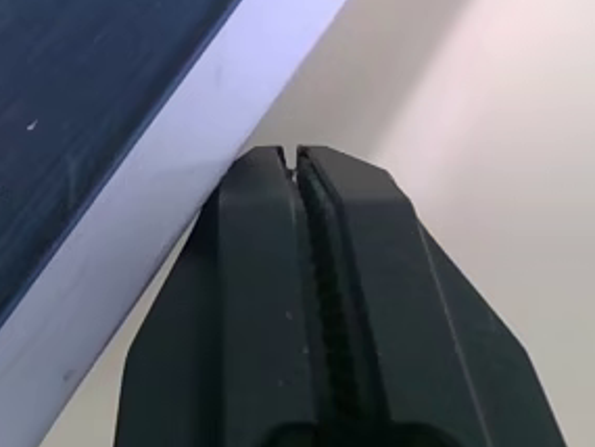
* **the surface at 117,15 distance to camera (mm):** 94
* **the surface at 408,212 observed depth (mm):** 77
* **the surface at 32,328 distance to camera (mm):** 77
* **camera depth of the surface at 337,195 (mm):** 79
